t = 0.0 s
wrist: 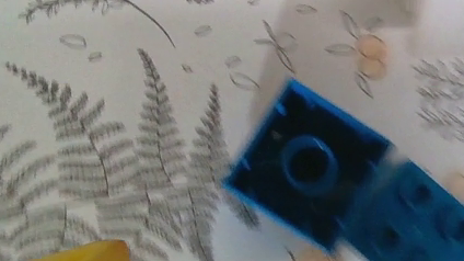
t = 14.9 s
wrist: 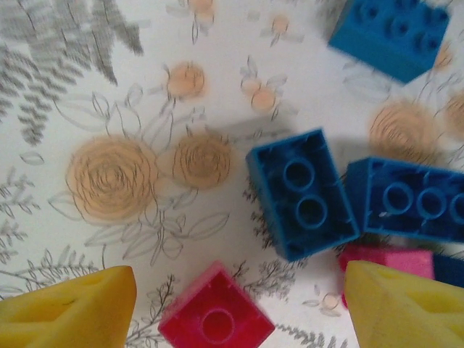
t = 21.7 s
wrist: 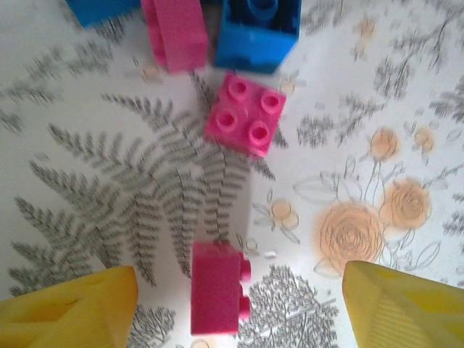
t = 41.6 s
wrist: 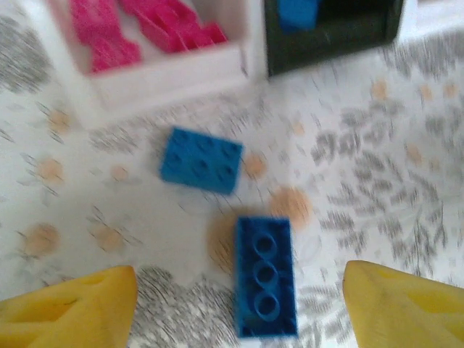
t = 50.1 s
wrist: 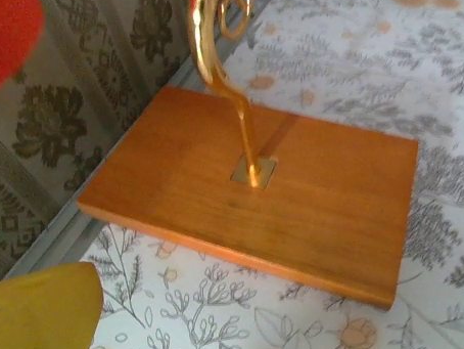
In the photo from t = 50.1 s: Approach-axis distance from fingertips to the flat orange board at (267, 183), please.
0.157 meters
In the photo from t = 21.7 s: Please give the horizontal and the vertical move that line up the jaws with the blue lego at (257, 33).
0.007 meters to the right and 0.074 meters up
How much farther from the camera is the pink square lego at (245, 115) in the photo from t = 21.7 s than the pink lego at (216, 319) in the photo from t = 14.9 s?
0.024 meters
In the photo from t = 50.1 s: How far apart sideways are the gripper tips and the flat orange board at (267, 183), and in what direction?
0.018 meters to the left
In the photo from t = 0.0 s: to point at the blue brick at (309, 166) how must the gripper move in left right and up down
0.003 meters to the right and 0.009 meters up
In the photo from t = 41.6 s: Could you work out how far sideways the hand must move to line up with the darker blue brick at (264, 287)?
0.015 meters to the right
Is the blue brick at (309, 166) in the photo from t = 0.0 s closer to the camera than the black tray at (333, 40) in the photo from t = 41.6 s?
yes
